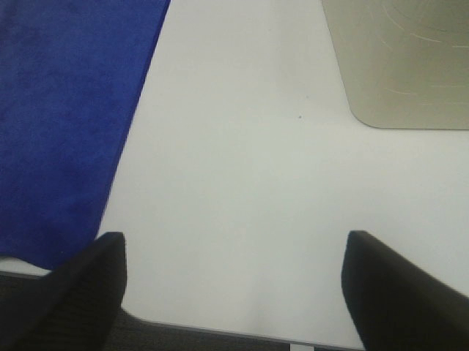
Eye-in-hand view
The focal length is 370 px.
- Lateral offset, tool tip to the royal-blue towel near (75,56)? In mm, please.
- Just about 177 mm left.
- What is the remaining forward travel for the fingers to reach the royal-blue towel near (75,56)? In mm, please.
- Approx. 348 mm.
